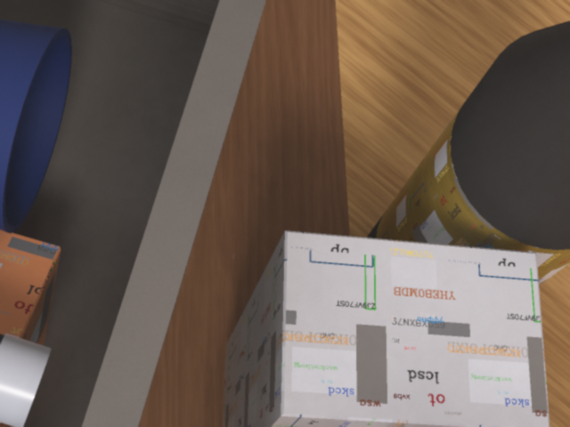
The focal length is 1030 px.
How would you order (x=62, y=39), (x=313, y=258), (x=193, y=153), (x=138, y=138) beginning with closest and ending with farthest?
(x=193, y=153) → (x=313, y=258) → (x=62, y=39) → (x=138, y=138)

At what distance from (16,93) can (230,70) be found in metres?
0.117

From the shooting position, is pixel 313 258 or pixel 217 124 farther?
pixel 313 258

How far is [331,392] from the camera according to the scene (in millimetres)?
345

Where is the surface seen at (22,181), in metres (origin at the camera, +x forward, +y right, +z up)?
(0.469, -0.119, 0.014)

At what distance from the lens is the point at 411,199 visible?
1.467ft

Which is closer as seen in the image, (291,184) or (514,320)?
(514,320)

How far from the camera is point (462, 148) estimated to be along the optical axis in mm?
387

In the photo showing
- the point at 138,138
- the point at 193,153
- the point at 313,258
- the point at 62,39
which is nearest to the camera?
the point at 193,153

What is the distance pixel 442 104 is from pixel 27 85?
0.268 meters

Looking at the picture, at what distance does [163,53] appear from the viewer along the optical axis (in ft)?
1.839

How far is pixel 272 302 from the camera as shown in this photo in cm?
37.9

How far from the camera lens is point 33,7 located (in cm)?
55.6

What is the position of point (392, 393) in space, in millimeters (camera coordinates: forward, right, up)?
(348, 36, -61)

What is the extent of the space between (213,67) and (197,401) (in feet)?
0.748

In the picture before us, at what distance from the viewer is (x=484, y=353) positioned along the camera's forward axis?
1.181 ft

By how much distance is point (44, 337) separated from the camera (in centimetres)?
47.7

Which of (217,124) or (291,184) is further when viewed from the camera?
(291,184)

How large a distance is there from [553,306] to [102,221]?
0.241 metres

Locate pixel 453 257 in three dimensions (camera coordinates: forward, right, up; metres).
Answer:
(0.372, 0.061, -0.016)

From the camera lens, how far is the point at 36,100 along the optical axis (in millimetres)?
473

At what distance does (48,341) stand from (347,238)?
0.624ft

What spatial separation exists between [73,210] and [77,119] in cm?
5.1
